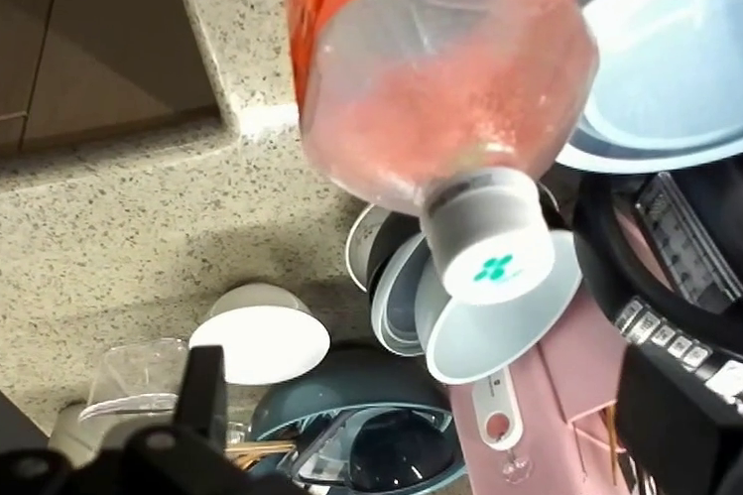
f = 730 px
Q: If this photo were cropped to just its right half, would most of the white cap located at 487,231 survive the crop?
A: yes
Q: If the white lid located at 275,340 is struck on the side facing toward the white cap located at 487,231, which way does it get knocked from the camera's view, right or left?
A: left
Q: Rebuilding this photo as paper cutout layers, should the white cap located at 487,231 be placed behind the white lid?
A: no
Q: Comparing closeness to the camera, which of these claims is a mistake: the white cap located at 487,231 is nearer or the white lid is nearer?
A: the white lid is nearer
